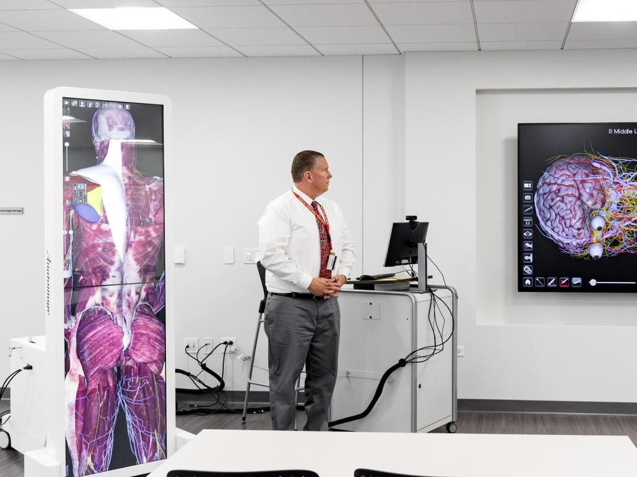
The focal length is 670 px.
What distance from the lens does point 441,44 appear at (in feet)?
14.5

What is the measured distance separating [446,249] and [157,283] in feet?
6.97

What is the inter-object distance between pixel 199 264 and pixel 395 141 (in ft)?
5.62

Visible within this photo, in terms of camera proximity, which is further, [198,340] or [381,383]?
[198,340]

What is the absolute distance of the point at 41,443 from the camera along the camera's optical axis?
11.6ft

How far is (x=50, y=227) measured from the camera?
304 centimetres

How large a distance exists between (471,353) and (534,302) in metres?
0.59

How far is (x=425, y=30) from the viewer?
161 inches

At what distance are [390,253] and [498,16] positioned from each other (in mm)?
1500

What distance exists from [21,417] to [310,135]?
2587 millimetres

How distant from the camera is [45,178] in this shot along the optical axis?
304 cm

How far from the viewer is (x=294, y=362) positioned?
3.38m

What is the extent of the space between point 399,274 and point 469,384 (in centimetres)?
103

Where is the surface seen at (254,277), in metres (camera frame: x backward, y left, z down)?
(-4.95, 0.47, 0.29)

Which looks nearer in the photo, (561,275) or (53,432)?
(53,432)

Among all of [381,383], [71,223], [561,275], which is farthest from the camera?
[561,275]

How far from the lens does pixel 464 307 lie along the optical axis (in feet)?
15.1

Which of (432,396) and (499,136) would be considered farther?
(499,136)

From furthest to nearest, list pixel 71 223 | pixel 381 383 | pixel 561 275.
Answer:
1. pixel 561 275
2. pixel 381 383
3. pixel 71 223

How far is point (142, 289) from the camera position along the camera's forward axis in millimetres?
3288

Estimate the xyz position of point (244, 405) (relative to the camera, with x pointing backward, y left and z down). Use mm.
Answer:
(-4456, 485, 1107)

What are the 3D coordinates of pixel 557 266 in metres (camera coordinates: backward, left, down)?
(-4.51, -1.65, 0.19)

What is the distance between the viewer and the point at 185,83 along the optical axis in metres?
5.01
